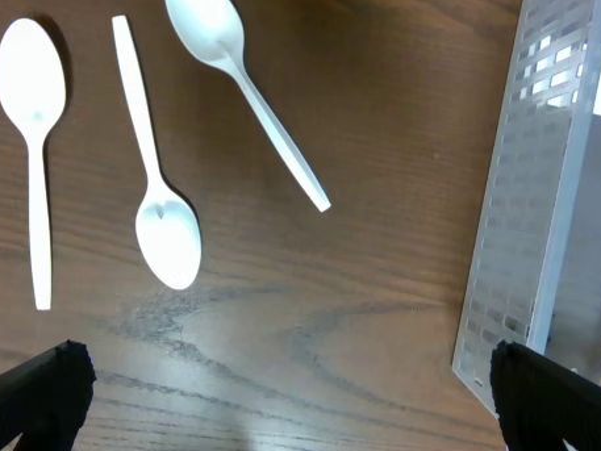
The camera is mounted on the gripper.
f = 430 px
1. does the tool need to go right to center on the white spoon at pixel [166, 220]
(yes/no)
No
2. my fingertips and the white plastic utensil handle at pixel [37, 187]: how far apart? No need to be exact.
Something like 0.22 metres.
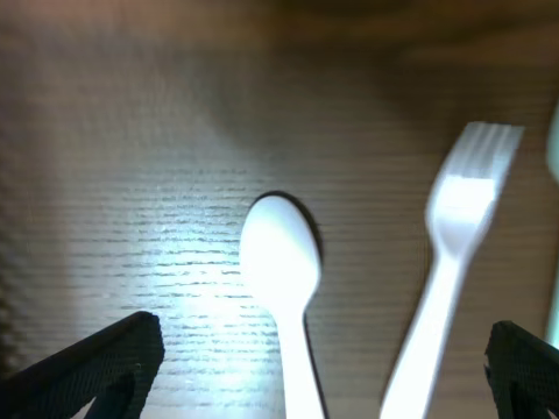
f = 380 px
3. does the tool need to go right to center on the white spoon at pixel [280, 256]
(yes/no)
No
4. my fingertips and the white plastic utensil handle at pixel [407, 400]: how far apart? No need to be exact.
Something like 0.12 metres.
